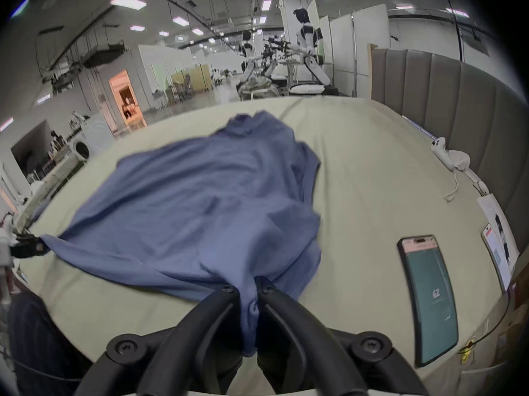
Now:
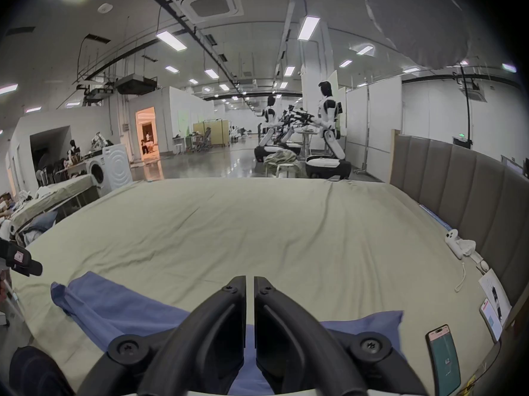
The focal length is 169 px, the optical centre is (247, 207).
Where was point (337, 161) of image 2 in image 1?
[322, 87]
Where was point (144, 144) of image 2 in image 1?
[125, 109]
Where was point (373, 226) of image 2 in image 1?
[335, 126]
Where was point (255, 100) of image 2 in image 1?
[235, 39]
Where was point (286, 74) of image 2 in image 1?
[264, 8]
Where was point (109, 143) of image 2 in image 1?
[86, 118]
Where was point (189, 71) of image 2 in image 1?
[156, 25]
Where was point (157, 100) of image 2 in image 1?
[128, 62]
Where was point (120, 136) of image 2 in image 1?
[99, 108]
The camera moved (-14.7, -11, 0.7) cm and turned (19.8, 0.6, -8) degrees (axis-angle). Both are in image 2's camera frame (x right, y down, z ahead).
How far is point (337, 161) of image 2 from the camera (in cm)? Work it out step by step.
In image 1: (322, 87)
Lens distortion: too large to triangulate
Estimated depth ≈ 222.6 cm
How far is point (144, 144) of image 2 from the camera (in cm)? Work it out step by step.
In image 1: (125, 109)
Lens distortion: too large to triangulate
Estimated depth ≈ 663.9 cm
